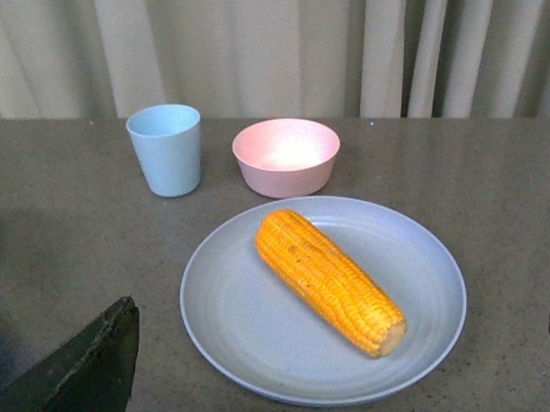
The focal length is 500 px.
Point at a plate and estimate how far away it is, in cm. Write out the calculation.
Position in the image: (246, 322)
Edge pixels: (180, 301), (465, 301)
Apparent size = 465 - 180 = 285 px
Physical size ≈ 21.6 cm
Depth = focal length × physical size / apparent size = 500 × 21.6 / 285 = 37.9 cm
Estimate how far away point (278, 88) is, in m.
0.685
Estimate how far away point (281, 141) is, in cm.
60.3
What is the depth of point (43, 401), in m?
0.069
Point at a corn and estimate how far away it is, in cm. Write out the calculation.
Position in the image: (324, 277)
Edge pixels: (308, 305), (351, 259)
Apparent size = √((351 - 308)² + (305 - 259)²) = 63 px
Physical size ≈ 4.7 cm
Depth = focal length × physical size / apparent size = 500 × 4.7 / 63 = 37.3 cm
